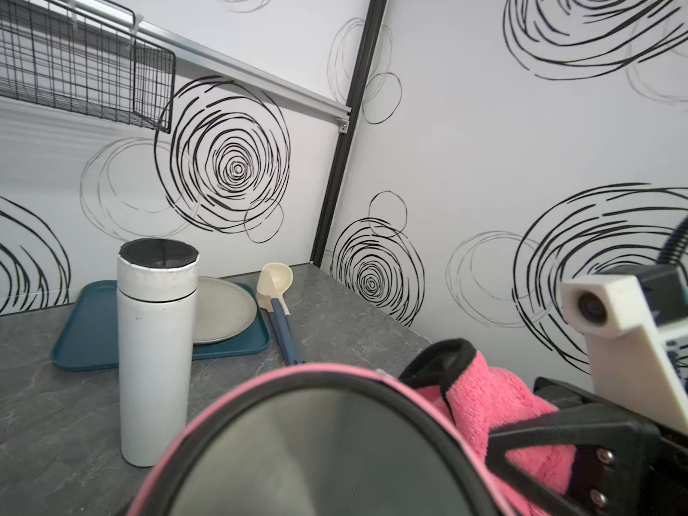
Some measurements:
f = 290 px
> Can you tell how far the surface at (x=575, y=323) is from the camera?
approx. 7.9 inches
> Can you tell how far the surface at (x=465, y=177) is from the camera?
approx. 25.9 inches
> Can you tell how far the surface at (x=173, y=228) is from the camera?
approx. 23.0 inches
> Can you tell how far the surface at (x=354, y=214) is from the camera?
approx. 33.7 inches
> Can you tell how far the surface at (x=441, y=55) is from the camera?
approx. 26.2 inches
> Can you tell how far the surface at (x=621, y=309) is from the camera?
approx. 6.9 inches
